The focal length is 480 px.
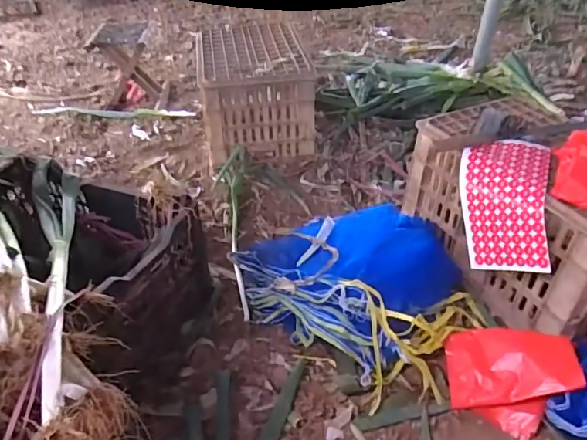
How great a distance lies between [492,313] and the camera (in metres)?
1.042

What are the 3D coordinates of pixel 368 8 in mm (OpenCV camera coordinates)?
(421, -1180, 2699)

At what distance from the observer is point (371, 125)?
1.655m

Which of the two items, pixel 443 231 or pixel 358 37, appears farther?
pixel 358 37

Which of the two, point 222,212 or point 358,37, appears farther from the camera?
point 358,37

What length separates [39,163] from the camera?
103.5cm

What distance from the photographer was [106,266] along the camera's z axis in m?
1.042

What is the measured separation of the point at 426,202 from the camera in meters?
1.147

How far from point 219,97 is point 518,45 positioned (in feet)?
5.417

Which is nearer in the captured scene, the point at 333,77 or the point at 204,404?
the point at 204,404

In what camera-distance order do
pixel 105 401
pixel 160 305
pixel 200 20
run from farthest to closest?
1. pixel 200 20
2. pixel 160 305
3. pixel 105 401

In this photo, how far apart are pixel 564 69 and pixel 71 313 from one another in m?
2.188

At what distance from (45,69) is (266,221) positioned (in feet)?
4.867

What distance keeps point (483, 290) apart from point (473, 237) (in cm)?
16.1

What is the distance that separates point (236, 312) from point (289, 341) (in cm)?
13.9

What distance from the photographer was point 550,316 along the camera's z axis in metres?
0.909

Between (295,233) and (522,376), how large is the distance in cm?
59.0

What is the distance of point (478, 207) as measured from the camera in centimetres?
94.9

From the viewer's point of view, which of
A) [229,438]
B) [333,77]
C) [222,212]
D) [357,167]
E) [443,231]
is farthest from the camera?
[333,77]

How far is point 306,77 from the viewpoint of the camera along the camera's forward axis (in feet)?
4.461

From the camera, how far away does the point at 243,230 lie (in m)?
1.255

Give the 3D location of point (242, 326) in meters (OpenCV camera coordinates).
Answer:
(-0.109, 0.228, 1.032)

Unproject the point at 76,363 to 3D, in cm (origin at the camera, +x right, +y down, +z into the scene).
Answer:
(-30.5, 20.2, 67.9)
